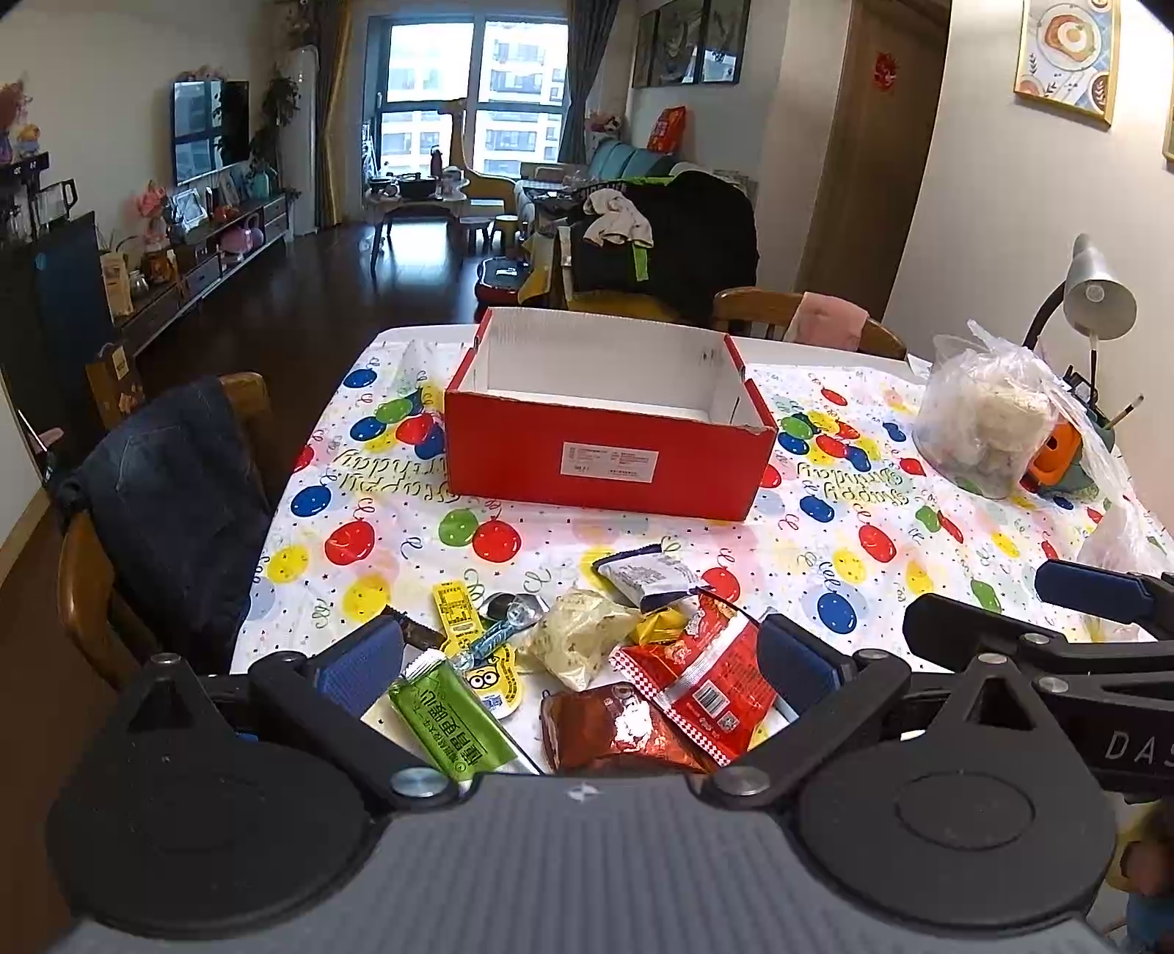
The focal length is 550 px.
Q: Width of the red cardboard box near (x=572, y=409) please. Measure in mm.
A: 277 millimeters
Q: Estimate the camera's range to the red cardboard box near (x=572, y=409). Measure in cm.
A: 43.1 centimeters
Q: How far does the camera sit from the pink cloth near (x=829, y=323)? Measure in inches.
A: 41.5 inches
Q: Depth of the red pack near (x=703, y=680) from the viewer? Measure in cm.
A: 30.3 centimeters
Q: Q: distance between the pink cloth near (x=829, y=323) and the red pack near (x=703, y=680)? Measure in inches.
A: 39.3 inches
